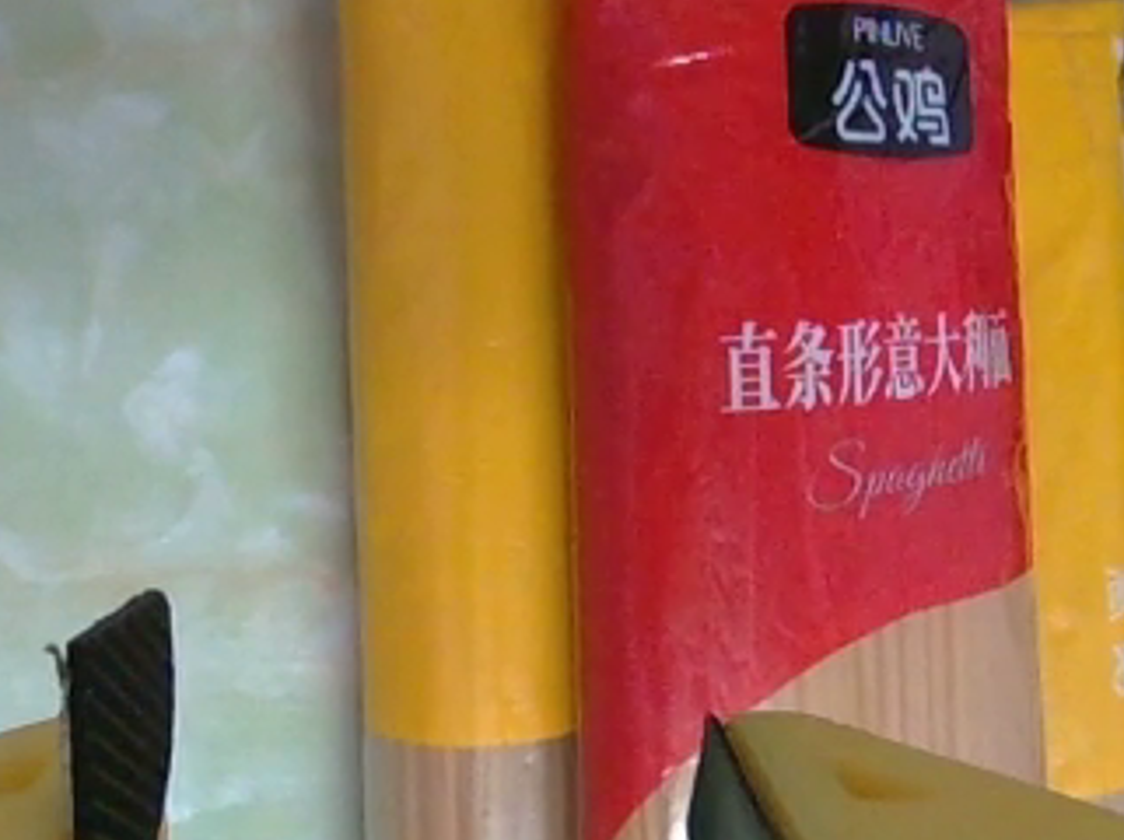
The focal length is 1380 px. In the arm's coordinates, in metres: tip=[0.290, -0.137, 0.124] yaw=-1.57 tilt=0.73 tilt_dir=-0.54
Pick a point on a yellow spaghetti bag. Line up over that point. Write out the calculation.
Yellow spaghetti bag: pixel (453, 229)
Spot straight below the gripper: (115, 537)
Gap right in the picture ≈ 0.040 m
Gap up in the picture ≈ 0.043 m
Picture right, in the arm's axes = (cos(yaw), sin(yaw)) = (cos(-1.57), sin(-1.57)) = (0.001, -1.000)
Picture up, in the arm's axes = (-sin(yaw), cos(yaw)) = (1.000, 0.001)
Move = gap right * picture right + gap up * picture up = 0.040 * (0.001, -1.000) + 0.043 * (1.000, 0.001) = (0.043, -0.040) m
Target = tip + move = (0.290, -0.137) + (0.043, -0.040) = (0.333, -0.177) m
Length of the move = sqrt(0.043^2 + (-0.040)^2) = 0.059 m
Lined up already (within 0.02 m)? 0.059 >= 0.02, so no
